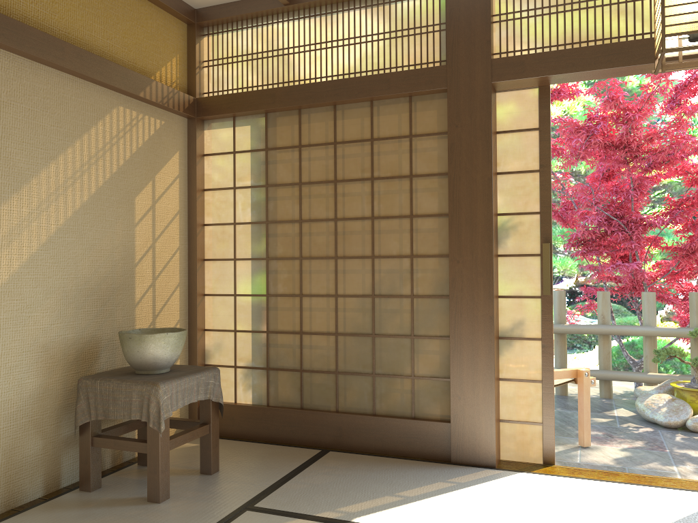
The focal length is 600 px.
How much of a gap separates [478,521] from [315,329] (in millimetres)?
1666

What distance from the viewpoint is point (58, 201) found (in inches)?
127

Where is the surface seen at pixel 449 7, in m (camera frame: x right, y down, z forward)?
(0.60, -1.51, 3.59)

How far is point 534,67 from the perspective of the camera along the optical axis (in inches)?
134

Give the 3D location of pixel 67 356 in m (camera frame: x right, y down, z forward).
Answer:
(-1.52, 0.51, 3.26)

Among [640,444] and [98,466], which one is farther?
[640,444]

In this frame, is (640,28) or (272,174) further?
(272,174)

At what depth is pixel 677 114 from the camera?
5247 mm

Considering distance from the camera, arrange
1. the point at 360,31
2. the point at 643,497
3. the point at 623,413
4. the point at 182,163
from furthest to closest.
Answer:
the point at 623,413
the point at 182,163
the point at 360,31
the point at 643,497

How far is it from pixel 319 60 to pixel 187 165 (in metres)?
1.17

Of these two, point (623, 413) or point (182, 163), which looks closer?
point (182, 163)

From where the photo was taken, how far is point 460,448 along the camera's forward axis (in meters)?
3.54

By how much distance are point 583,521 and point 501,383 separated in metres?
1.04

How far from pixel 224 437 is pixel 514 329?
2.09 metres

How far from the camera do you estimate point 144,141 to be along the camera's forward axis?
3.85 m

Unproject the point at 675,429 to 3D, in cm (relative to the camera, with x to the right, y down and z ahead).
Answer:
(252, 130, 466)

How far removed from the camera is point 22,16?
3026mm

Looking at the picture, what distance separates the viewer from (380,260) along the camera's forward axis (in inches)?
151

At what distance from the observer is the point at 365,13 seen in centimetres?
389

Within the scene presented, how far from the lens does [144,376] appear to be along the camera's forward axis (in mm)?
3167

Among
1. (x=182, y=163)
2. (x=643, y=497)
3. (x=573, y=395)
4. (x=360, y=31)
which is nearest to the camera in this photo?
(x=643, y=497)

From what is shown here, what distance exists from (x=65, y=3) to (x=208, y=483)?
2.71 m

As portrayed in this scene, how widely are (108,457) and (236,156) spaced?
2100mm
